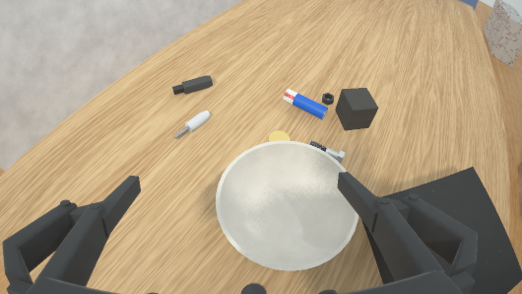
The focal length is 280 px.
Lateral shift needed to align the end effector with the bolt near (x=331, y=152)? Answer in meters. 0.088 metres right
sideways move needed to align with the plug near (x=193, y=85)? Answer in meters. 0.051 metres left
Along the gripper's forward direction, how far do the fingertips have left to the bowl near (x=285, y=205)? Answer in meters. 0.074 metres
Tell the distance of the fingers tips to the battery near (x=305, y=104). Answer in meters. 0.176 metres
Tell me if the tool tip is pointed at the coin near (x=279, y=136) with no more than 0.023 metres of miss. no
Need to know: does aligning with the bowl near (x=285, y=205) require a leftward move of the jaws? no
